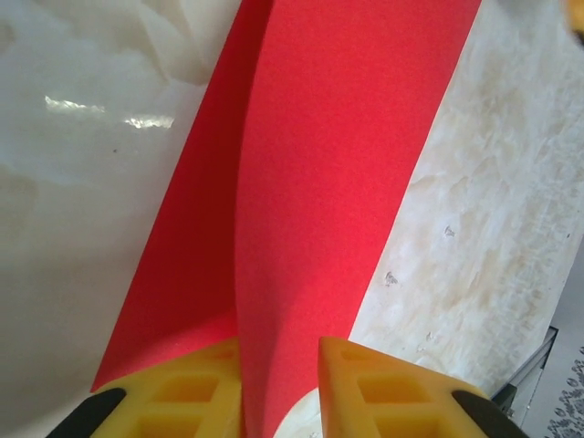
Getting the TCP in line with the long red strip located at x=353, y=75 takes 0.020 m to the right and 0.064 m up.
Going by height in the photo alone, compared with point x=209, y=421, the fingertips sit higher.
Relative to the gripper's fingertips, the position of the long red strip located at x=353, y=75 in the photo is higher.
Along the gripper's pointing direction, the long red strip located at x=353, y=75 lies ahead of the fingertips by 0.052 m.
